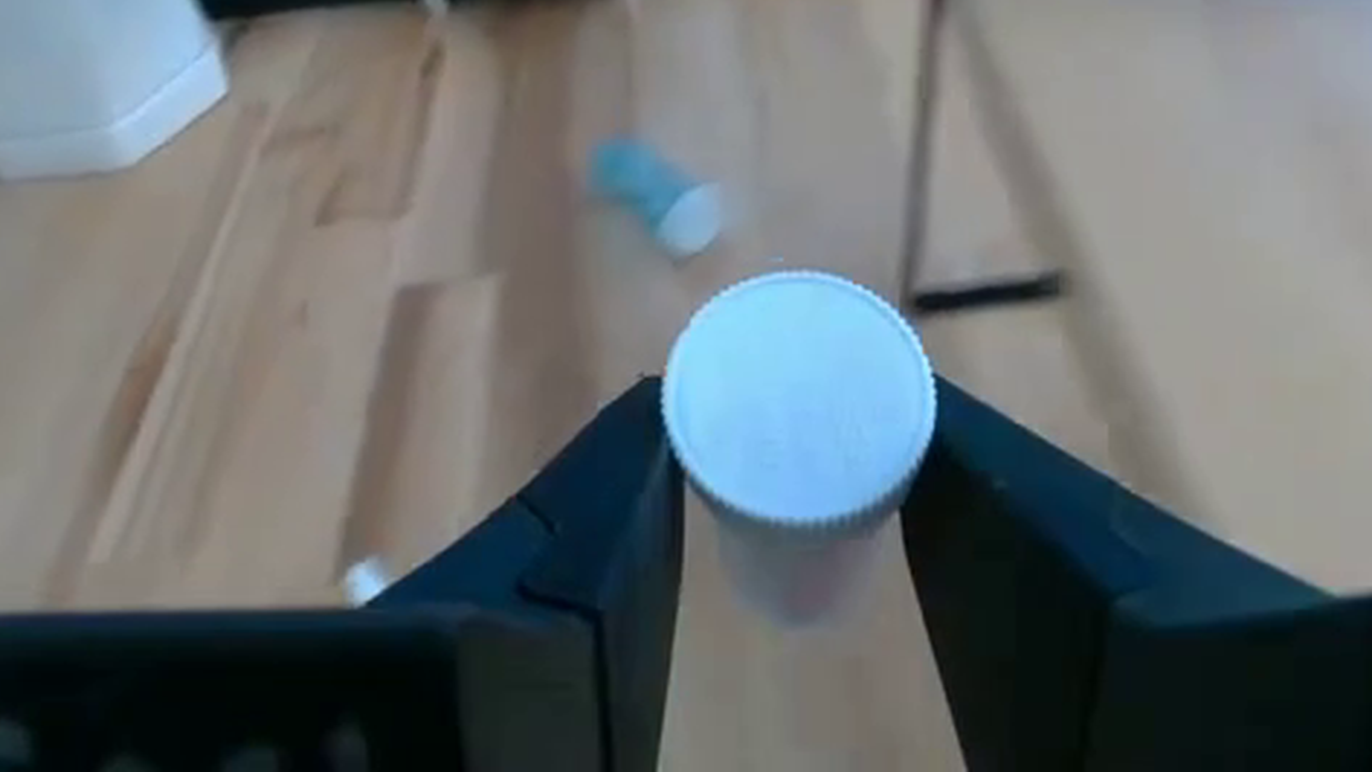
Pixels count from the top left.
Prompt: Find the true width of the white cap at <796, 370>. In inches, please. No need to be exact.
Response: 1

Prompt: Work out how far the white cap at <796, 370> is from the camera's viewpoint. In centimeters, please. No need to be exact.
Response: 9

